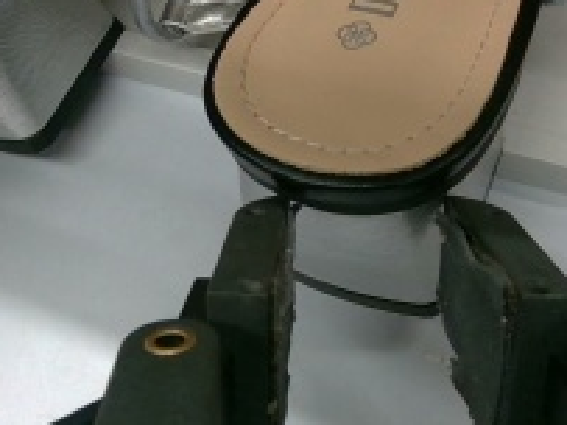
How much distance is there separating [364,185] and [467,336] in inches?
0.99

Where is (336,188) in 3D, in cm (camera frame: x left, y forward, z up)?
(-0.7, 7.9, 0.3)

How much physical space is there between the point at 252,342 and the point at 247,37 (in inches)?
1.90

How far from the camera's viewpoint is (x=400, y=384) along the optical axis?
0.139 metres

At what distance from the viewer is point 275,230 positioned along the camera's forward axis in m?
0.080

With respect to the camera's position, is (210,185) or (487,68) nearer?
(487,68)

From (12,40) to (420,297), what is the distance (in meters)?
0.115

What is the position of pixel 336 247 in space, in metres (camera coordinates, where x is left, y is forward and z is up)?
(-0.009, 0.103, -0.006)

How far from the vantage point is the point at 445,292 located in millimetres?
89

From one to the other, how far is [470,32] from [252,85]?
0.110 ft

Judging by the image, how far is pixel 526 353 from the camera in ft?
0.224

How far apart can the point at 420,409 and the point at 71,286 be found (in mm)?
95

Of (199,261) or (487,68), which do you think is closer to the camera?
(487,68)

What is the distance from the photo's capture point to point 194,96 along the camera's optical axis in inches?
7.28

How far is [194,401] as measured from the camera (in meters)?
0.057

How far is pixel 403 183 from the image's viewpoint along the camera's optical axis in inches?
3.09

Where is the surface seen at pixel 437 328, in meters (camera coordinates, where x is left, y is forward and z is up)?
(-0.037, 0.143, -0.028)

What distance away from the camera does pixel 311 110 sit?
0.085 metres

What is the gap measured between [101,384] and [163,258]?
3.5 centimetres

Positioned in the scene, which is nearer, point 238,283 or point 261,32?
point 238,283

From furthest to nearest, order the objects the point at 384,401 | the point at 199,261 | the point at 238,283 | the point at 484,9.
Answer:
the point at 199,261 → the point at 384,401 → the point at 484,9 → the point at 238,283

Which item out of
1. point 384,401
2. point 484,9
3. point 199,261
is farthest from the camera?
point 199,261

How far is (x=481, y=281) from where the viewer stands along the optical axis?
74 mm
